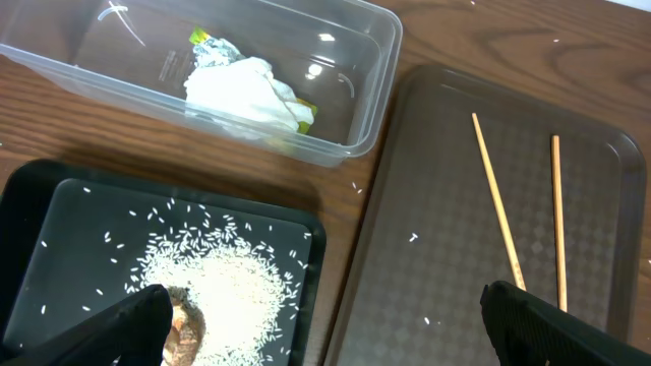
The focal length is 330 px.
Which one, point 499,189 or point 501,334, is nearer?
point 501,334

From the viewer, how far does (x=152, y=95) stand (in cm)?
24.9

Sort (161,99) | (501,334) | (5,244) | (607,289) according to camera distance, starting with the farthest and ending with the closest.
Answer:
1. (607,289)
2. (5,244)
3. (161,99)
4. (501,334)

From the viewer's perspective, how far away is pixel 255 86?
300mm

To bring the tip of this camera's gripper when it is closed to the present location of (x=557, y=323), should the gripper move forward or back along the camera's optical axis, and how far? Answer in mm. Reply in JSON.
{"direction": "back", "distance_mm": 28}

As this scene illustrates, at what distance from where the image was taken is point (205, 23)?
0.361 metres

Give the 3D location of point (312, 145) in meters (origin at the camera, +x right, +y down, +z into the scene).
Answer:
(-0.012, -0.030, 0.265)

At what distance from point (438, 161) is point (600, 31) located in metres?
0.294

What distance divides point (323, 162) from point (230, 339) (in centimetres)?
18.9

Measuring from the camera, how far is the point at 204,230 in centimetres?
32.1

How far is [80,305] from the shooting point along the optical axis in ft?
0.974

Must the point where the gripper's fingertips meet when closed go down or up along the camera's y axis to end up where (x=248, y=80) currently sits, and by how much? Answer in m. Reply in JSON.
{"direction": "up", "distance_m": 0.127}

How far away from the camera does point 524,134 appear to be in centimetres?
38.1

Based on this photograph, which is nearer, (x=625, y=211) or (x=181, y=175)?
(x=181, y=175)

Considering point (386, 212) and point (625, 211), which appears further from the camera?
point (625, 211)

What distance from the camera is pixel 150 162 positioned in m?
0.330

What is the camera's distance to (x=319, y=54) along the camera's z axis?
36.3 cm

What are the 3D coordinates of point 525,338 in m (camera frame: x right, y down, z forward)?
(0.047, 0.037, 0.077)

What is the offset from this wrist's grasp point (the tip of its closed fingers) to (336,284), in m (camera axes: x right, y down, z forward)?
(0.010, 0.067, 0.235)

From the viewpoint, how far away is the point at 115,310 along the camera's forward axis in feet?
0.243

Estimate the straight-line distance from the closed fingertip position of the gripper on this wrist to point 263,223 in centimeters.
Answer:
24.2

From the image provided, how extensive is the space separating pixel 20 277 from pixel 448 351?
0.407 metres

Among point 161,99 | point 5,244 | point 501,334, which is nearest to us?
point 501,334

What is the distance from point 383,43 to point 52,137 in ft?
1.091

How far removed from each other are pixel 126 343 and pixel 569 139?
463 millimetres

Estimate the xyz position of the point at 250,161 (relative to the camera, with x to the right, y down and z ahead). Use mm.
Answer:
(-79, -23, 342)

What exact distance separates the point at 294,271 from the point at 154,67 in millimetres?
258
